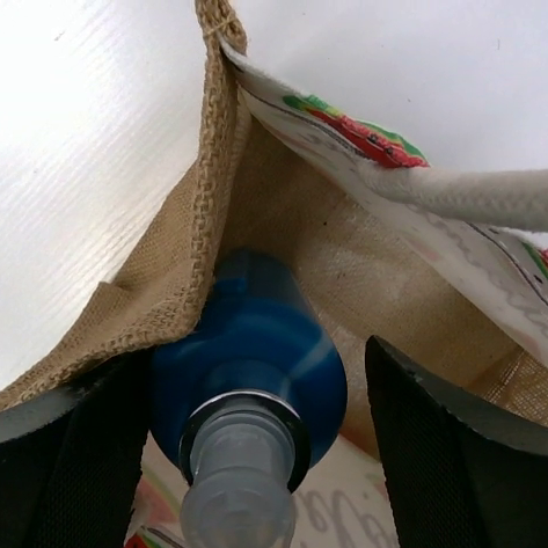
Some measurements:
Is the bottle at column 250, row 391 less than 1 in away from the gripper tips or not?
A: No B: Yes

A

